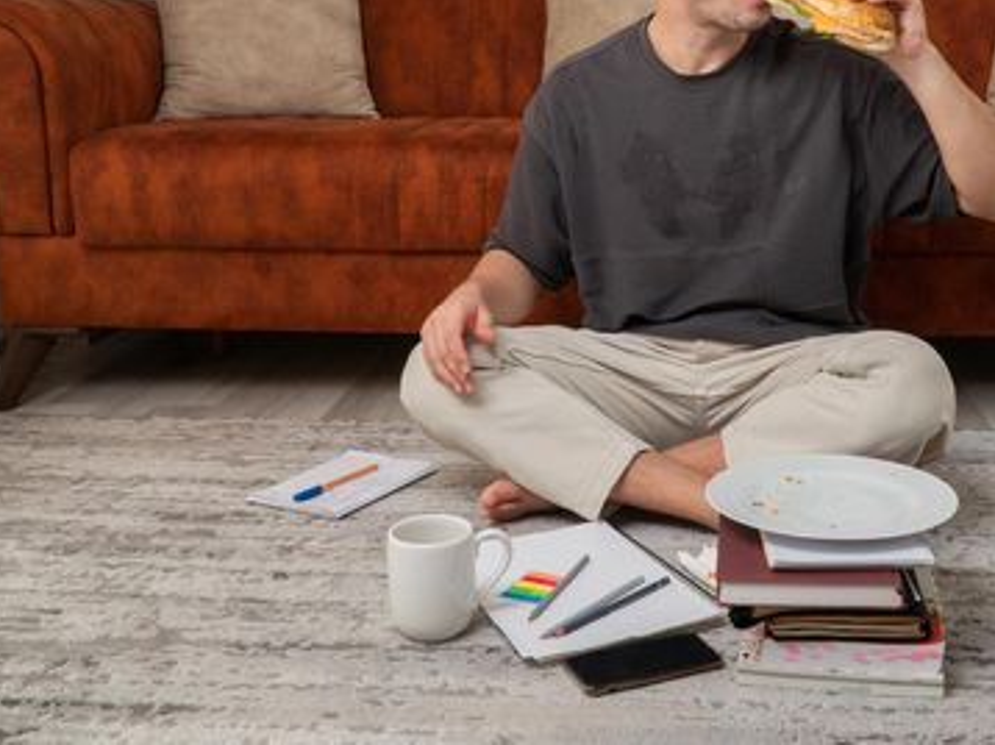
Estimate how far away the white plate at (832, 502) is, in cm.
147.6
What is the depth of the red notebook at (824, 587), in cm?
139.4
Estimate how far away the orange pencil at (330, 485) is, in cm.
202.1
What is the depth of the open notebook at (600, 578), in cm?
156.7
